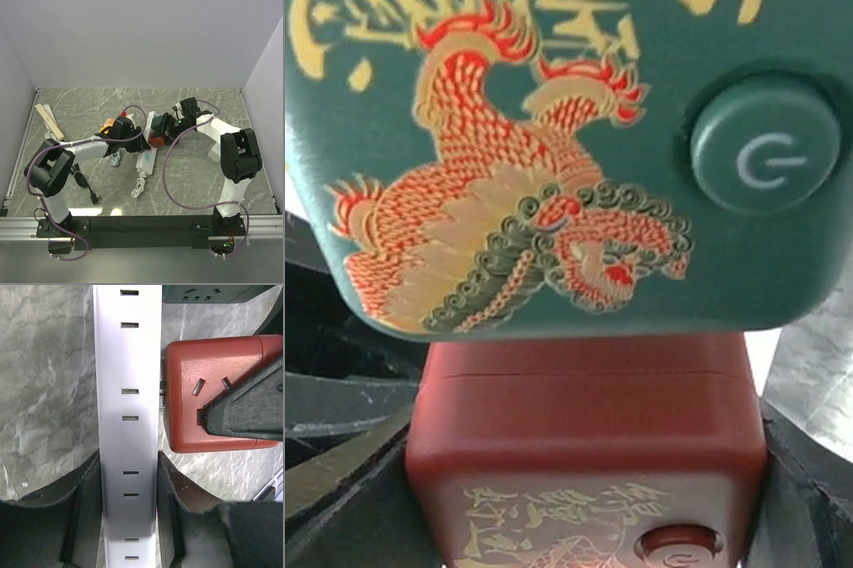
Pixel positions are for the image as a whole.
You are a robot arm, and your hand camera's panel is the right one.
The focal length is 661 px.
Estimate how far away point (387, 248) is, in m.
0.070
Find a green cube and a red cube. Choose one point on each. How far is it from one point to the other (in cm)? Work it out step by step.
Green cube: pixel (573, 116), depth ~ 6.0 cm
Red cube: pixel (585, 486), depth ~ 10.0 cm
Gap in the image plane ~ 4.4 cm
Depth gap = 10.0 - 6.0 = 4.0 cm
Total distance = sqrt(gap in the image plane**2 + depth gap**2) = sqrt(4.4**2 + 4.0**2) = 5.9 cm
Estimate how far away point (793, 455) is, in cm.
9.7
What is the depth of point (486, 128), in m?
0.060
